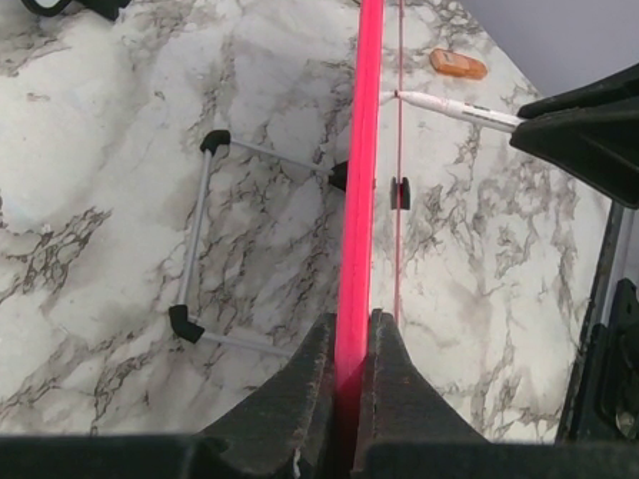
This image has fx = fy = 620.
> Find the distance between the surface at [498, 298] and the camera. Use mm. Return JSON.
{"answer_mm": 547}
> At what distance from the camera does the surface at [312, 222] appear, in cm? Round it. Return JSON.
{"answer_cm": 47}
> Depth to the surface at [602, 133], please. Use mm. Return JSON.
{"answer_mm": 315}
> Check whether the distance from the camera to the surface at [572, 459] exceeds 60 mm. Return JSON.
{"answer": false}
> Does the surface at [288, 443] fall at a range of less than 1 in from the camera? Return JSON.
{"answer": false}
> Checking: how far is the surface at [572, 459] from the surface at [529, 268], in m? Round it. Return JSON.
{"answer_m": 0.59}
